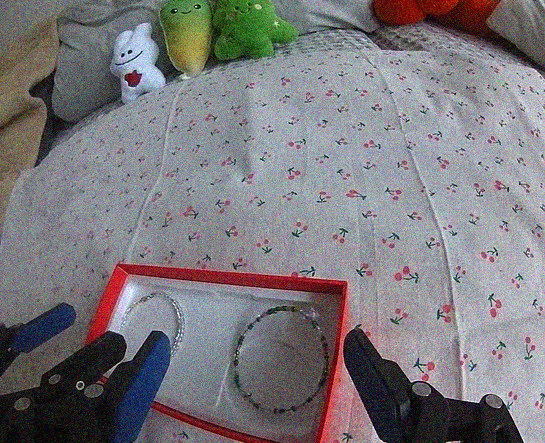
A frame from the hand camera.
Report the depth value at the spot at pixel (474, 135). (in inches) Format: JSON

{"result_in": 9.7}

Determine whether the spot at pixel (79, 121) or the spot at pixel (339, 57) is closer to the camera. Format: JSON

{"result": "spot at pixel (339, 57)"}

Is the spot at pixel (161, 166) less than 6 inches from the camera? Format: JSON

{"result": false}

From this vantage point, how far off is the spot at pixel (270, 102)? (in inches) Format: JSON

{"result_in": 12.7}

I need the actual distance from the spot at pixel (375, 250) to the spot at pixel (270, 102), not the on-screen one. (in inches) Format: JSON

{"result_in": 8.8}

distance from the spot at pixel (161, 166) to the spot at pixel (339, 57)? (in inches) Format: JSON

{"result_in": 11.6}

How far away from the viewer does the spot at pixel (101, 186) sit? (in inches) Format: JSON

{"result_in": 14.1}

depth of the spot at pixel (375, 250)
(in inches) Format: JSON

{"result_in": 7.9}

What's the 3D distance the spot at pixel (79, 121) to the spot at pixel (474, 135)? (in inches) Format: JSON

{"result_in": 36.7}

